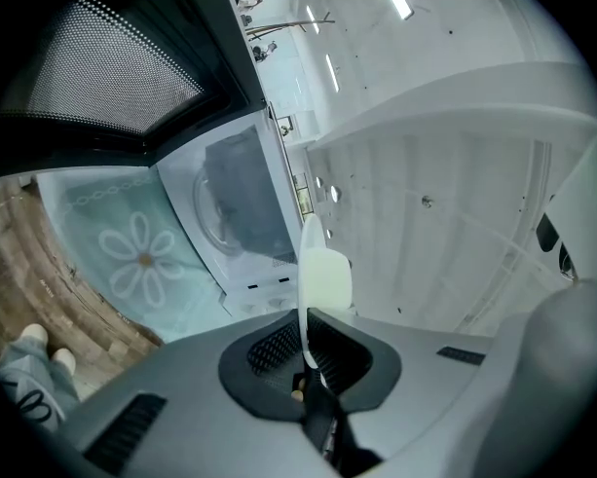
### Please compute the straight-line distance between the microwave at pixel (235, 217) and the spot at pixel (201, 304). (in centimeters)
27.7 cm

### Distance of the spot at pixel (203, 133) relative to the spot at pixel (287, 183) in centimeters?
16.2 cm

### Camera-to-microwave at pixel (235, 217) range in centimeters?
45.2 cm

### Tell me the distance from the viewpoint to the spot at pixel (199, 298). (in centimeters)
27.3 cm

